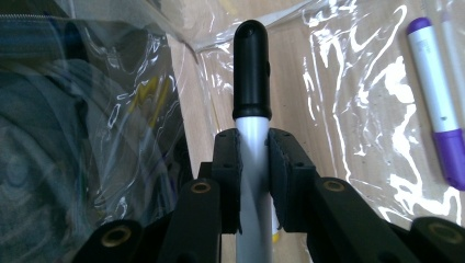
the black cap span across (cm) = 1.8
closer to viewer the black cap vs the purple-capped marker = black cap
